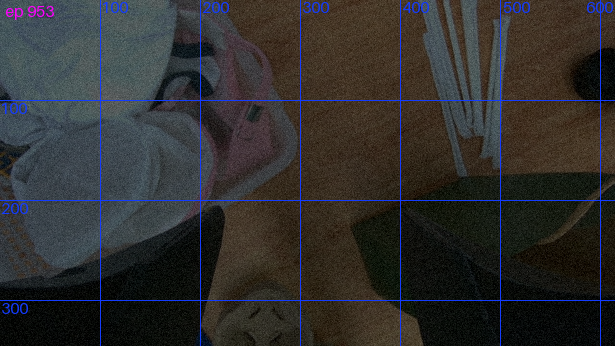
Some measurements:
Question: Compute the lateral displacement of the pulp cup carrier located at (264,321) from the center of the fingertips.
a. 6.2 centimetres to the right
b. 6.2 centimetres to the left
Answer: b. 6.2 centimetres to the left

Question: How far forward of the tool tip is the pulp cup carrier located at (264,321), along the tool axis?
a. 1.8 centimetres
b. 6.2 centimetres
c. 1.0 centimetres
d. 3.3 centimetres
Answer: d. 3.3 centimetres

